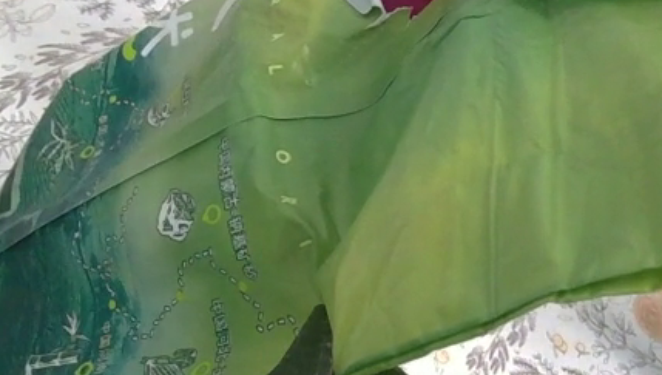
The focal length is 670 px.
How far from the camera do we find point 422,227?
0.110 metres

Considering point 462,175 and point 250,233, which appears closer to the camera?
point 462,175

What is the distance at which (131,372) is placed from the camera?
0.174 m

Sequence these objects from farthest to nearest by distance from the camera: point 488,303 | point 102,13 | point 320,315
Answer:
point 102,13, point 320,315, point 488,303

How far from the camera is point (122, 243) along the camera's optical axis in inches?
7.33

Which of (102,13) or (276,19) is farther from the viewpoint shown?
(102,13)

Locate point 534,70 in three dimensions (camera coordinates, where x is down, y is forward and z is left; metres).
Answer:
(-0.022, 0.128, -0.039)

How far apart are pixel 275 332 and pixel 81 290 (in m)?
0.068

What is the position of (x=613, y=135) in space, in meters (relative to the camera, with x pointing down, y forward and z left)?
(-0.009, 0.111, -0.048)

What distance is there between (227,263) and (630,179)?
99 mm

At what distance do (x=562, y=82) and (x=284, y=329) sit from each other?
82 mm

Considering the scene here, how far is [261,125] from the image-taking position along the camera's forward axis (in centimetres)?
17.3

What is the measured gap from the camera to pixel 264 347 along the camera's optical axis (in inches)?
6.20

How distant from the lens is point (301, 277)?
0.155 metres

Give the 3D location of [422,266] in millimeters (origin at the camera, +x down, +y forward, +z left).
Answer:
(13, 106, -15)

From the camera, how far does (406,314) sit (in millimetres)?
103

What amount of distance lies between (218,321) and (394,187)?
0.069m

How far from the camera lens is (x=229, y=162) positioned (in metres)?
0.172

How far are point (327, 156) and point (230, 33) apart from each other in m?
0.059

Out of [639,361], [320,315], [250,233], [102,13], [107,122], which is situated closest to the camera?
[320,315]

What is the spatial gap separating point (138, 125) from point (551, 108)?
13.5cm

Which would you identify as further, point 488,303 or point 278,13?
point 278,13

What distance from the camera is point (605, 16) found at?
0.430ft
